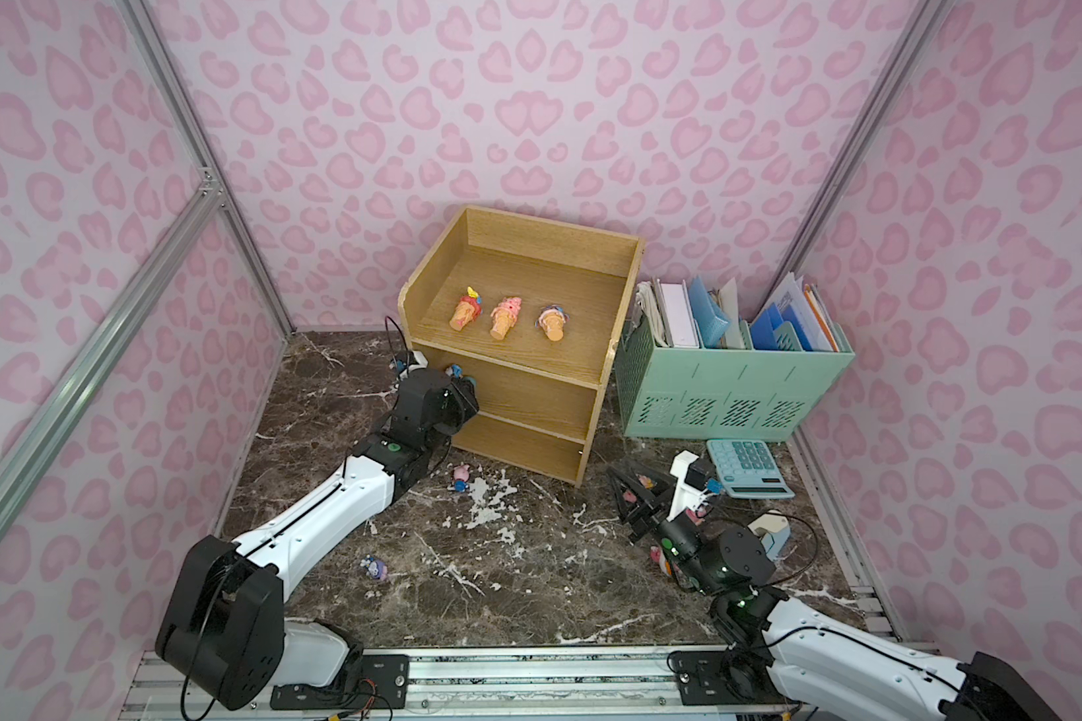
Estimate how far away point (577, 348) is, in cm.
75.7
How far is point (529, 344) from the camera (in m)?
0.765
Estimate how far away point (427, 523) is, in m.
0.915
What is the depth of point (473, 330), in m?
0.789
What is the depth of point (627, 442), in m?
1.025
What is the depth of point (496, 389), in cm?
90.3
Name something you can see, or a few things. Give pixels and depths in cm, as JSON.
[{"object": "blue pink pig figure", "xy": [461, 473], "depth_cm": 95.3}, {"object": "papers and folders", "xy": [686, 313], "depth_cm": 88.1}, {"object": "mint green file organizer", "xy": [666, 391], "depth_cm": 90.9}, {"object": "mint green calculator", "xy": [749, 469], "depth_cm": 96.2}]
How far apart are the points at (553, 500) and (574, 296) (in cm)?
39.0
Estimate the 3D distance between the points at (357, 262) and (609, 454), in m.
0.702
